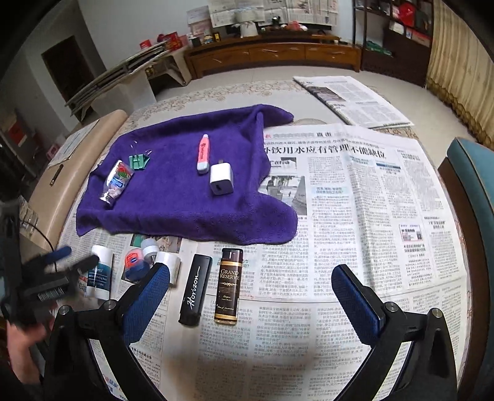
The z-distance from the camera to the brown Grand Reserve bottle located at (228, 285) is 0.175 meters.
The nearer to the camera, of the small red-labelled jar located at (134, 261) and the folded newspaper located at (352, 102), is the small red-labelled jar.
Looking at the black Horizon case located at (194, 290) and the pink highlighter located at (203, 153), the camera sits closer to the black Horizon case.
